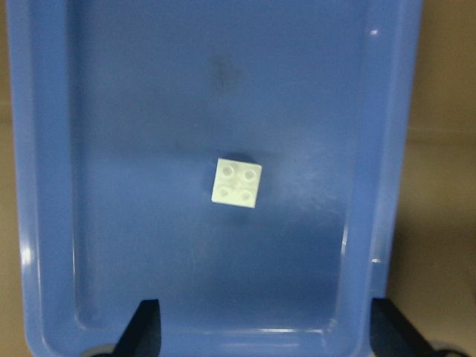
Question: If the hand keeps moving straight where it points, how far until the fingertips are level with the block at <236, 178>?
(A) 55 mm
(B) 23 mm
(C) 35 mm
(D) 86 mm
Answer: (D) 86 mm

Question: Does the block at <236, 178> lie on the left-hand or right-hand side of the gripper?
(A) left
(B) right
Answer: (A) left

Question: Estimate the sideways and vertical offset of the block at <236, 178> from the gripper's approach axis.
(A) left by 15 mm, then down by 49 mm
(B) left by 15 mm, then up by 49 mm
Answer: (B) left by 15 mm, then up by 49 mm

